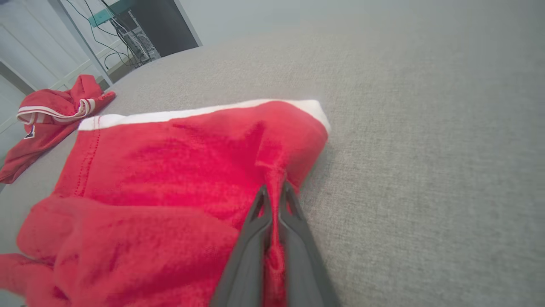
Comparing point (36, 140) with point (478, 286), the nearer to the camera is point (478, 286).
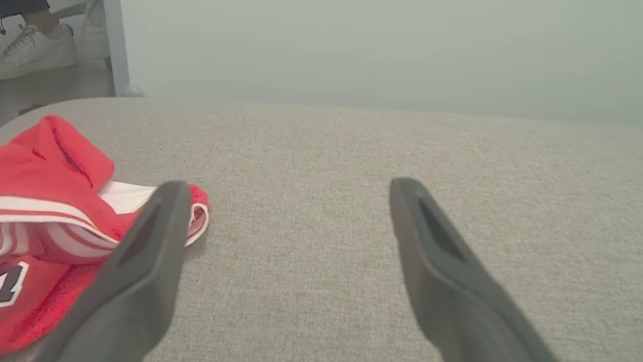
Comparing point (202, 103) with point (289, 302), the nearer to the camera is point (289, 302).
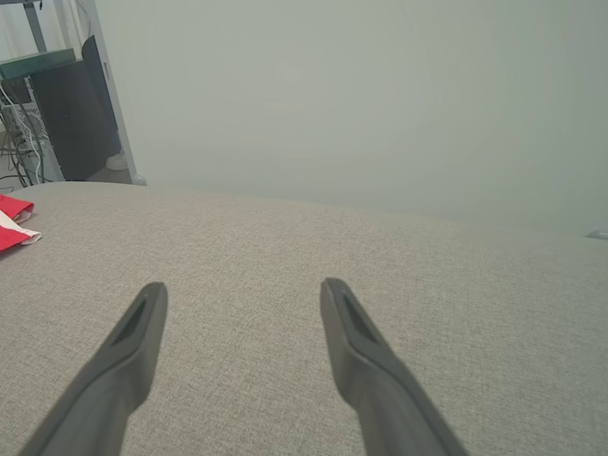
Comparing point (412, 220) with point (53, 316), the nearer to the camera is point (53, 316).
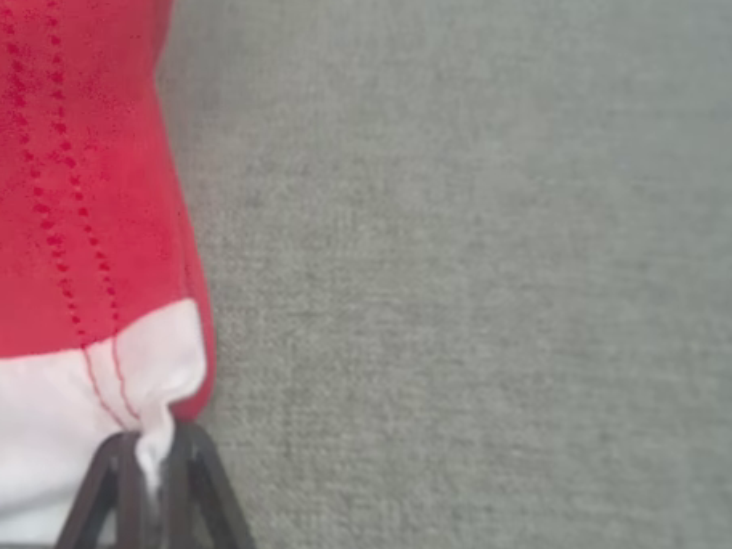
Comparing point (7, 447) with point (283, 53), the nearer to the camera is point (7, 447).
